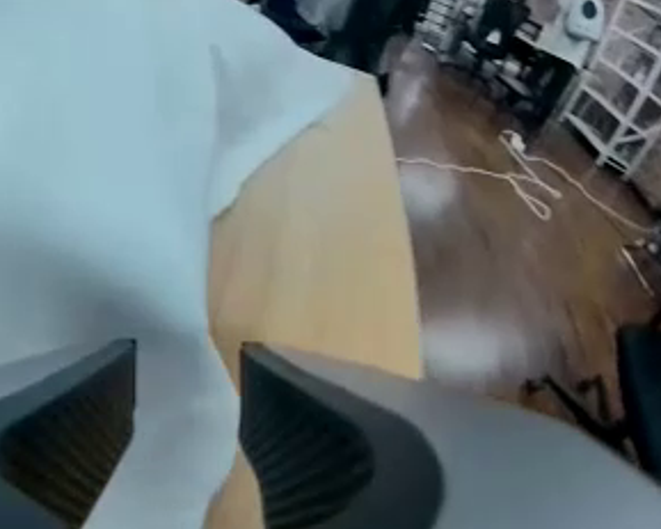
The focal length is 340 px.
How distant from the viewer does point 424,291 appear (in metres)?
1.467

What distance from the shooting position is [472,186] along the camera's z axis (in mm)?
2179

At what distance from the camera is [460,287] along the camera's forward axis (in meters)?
1.577

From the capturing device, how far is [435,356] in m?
1.313

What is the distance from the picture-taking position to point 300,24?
1162mm

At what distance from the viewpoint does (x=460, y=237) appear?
1.801 metres

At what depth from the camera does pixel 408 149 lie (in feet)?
7.033

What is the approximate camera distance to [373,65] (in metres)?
1.281

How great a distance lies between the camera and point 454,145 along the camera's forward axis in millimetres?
2464
